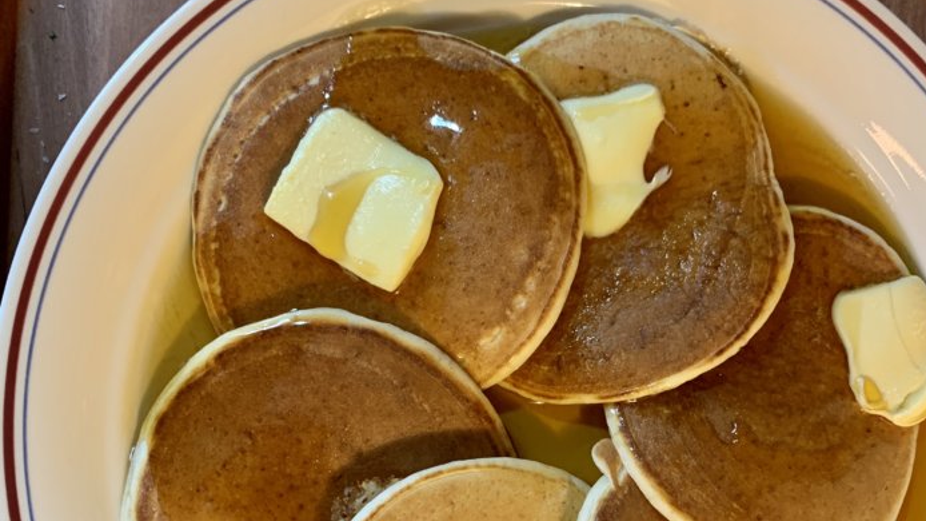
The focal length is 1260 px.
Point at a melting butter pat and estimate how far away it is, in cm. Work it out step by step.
Pixel: (356, 198)
Opposite edges: (299, 142), (416, 257)
Size in the image = sqrt((416 - 299)^2 + (257 - 142)^2) = 164 px
Physical size: about 4.0 cm
Depth = focal length * physical size / size in the image = 1260 * 4.0 / 164 = 30.7 cm
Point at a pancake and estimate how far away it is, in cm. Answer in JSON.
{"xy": [280, 482], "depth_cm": 31.3}
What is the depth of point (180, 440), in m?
0.312
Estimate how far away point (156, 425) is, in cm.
31.2
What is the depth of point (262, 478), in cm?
31.2
